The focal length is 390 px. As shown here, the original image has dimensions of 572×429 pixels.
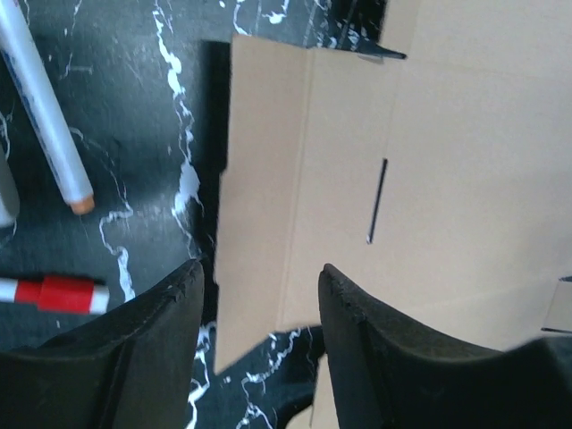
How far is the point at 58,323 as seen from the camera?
0.20 m

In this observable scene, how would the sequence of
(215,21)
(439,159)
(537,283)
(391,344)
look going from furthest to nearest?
(537,283) → (439,159) → (215,21) → (391,344)

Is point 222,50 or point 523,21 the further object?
point 523,21

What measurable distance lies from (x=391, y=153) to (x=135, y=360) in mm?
221

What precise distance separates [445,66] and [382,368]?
0.24 metres

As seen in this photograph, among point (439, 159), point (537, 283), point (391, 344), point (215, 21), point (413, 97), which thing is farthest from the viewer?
point (537, 283)

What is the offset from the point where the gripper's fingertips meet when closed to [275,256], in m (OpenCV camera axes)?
(0.004, 0.007, 0.092)

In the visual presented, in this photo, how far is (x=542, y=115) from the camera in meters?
0.31

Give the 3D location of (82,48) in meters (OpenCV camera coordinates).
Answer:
(-0.088, -0.072, 0.162)

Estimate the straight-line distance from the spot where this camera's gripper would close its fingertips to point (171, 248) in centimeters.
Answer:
8.1

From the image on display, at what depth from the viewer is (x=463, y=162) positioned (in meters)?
0.29

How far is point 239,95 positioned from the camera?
18.8 centimetres

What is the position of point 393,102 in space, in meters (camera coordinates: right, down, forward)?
(0.066, -0.069, 0.243)

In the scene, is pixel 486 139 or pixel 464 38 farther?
pixel 486 139

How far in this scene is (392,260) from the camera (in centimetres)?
28.9

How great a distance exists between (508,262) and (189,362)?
0.33 metres

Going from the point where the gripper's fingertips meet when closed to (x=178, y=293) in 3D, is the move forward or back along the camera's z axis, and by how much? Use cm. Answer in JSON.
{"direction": "back", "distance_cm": 4.6}

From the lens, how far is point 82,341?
67 millimetres

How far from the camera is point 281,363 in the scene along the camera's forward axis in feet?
0.90

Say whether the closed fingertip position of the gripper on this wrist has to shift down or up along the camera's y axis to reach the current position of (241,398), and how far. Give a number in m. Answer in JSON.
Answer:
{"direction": "down", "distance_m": 0.110}

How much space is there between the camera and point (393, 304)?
306mm

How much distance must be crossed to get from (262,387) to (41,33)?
0.25 m

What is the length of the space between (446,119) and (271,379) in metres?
0.22

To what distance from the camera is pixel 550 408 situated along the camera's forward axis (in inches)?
1.30

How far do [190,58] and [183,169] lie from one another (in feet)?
0.18

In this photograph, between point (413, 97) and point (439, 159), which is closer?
point (413, 97)

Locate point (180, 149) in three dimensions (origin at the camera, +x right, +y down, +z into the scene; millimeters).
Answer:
(-54, -33, 194)
